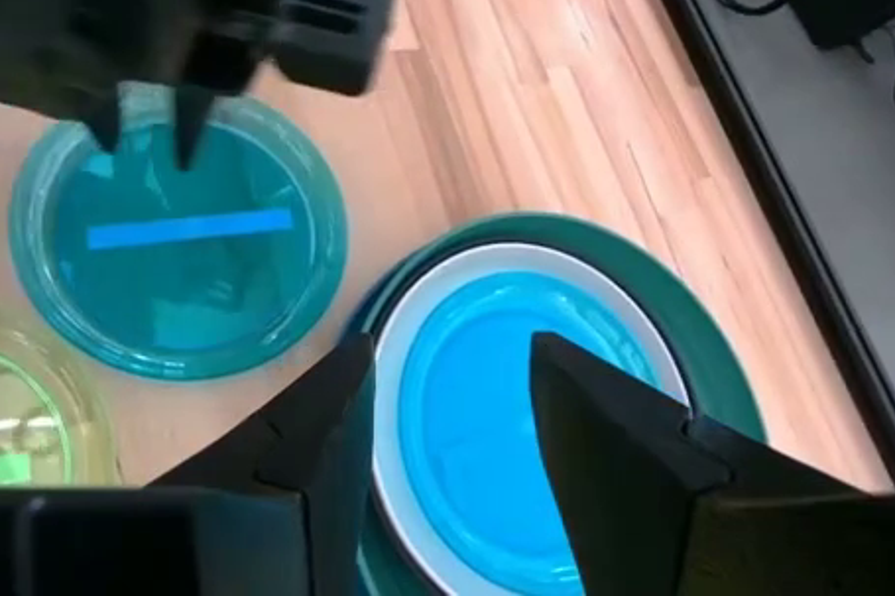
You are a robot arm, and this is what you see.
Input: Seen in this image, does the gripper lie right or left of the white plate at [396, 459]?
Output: right
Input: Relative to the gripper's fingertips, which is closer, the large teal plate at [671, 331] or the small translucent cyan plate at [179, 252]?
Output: small translucent cyan plate
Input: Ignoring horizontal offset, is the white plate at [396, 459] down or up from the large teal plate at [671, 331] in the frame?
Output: down
